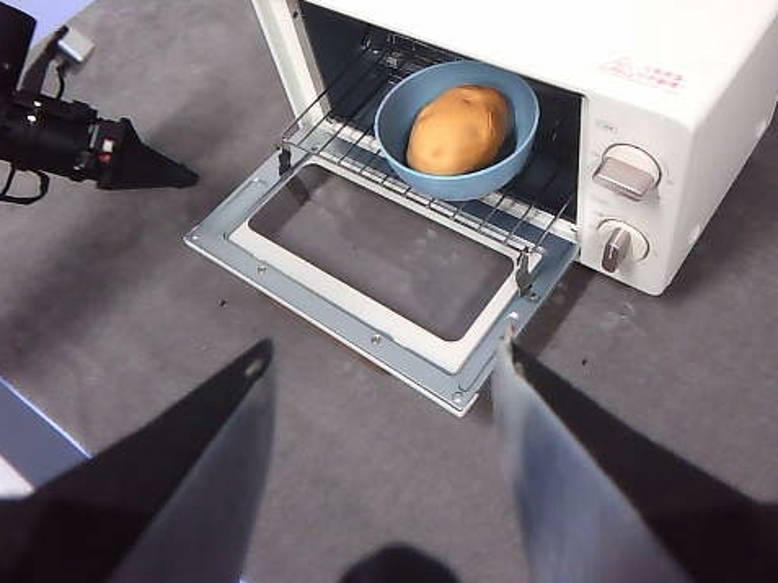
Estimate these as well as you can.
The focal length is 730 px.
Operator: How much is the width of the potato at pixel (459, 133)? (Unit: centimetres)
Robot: The potato at pixel (459, 133): about 7 centimetres.
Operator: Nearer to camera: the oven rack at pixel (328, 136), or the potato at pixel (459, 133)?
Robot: I'd say the potato.
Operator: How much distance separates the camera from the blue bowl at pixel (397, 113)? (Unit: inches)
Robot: About 22 inches from the camera.
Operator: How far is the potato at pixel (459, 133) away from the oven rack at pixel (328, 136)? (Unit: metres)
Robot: Looks like 0.19 metres.
